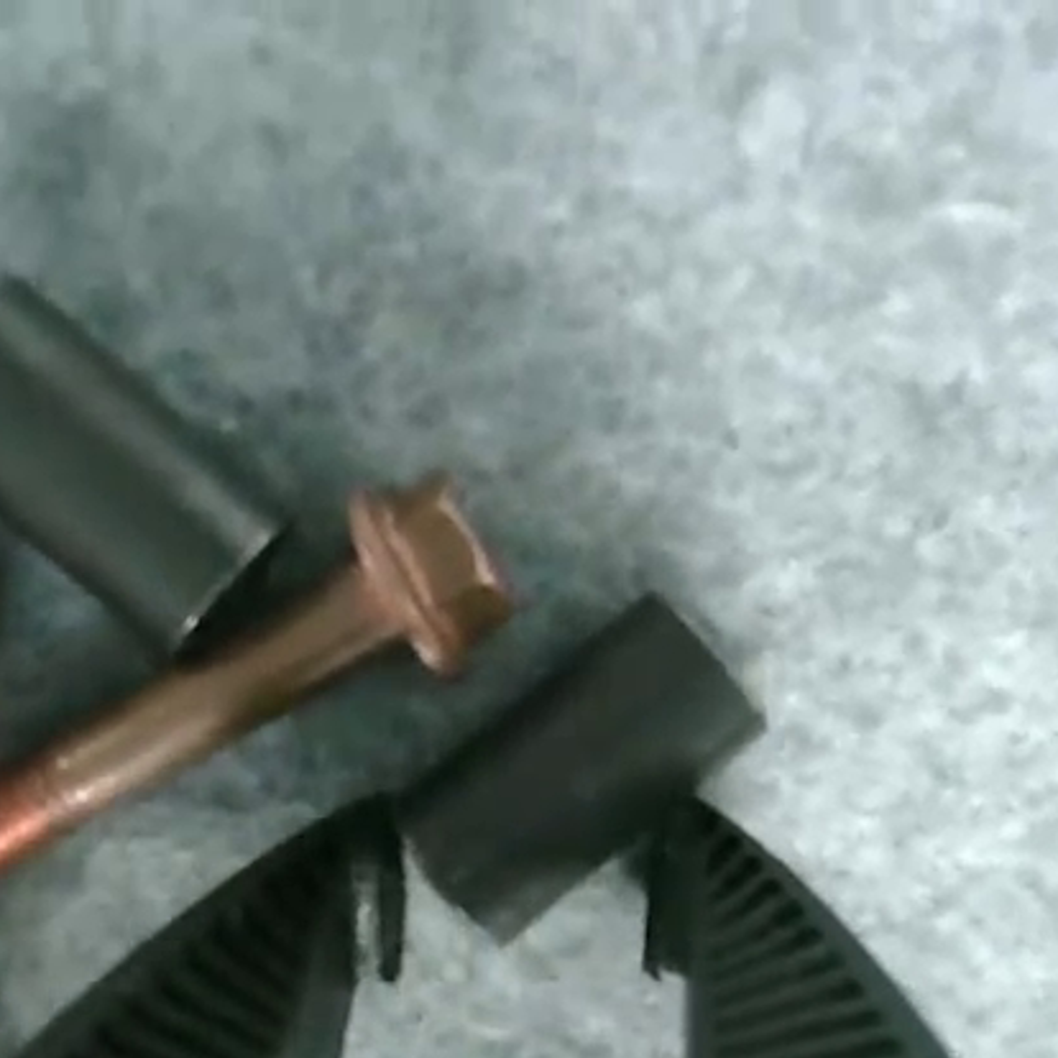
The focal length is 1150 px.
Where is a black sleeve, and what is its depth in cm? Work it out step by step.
Pixel: (576, 752)
Edges: (435, 888), (713, 655)
Size in the image = √((713 − 435)² + (888 − 655)²) = 363 px
Physical size ≈ 3.5 cm
Depth = focal length × physical size ÷ size in the image = 1150 × 3.5 ÷ 363 = 11.1 cm
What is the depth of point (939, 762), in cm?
12.2
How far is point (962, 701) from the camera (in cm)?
12.1
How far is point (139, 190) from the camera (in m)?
0.113
